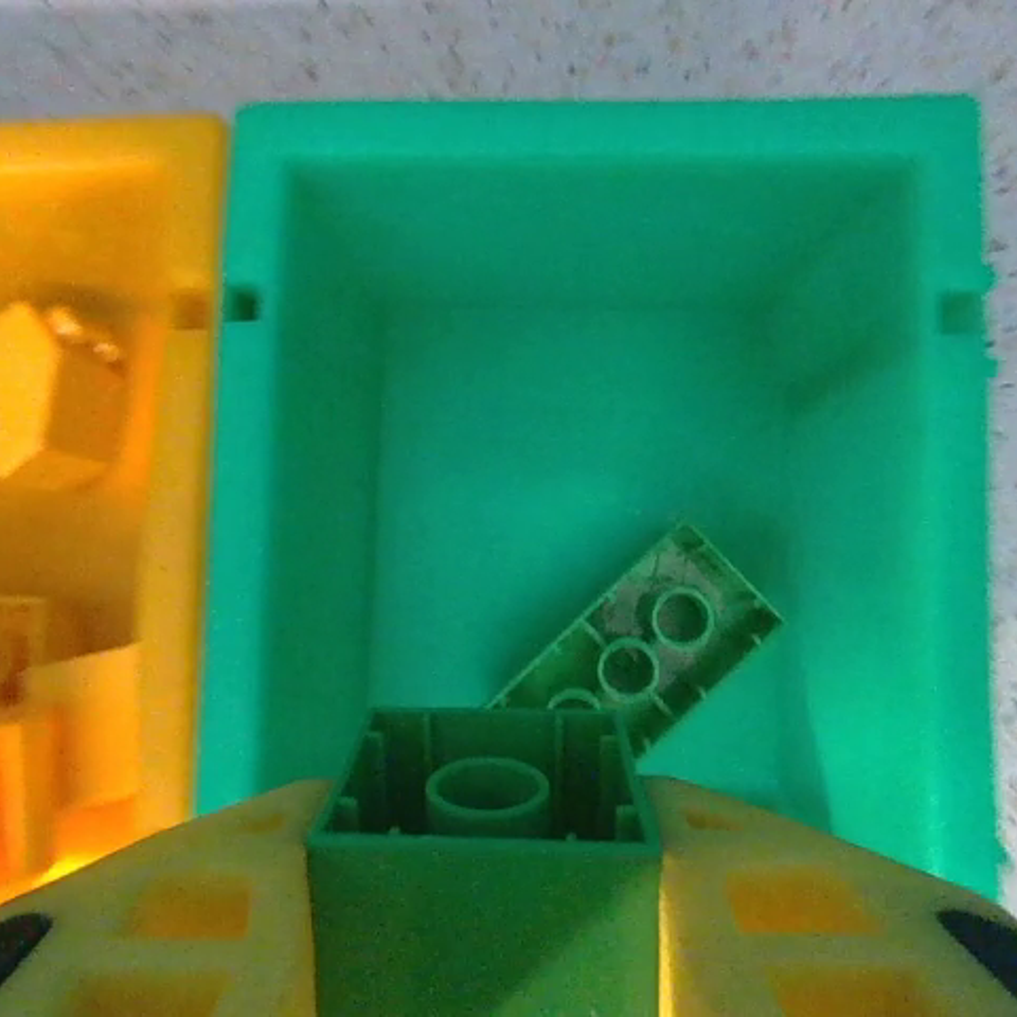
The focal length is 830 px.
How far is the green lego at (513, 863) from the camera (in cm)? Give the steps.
True span ~ 3.0 cm
Edges: (308, 863), (659, 863)
Span in the image = 659 - 308 = 351 px
Depth = focal length * true span / span in the image = 830 * 3.0 / 351 = 7.1 cm
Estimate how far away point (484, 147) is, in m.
0.135
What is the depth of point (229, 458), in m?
0.133
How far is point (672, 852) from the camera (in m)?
0.071
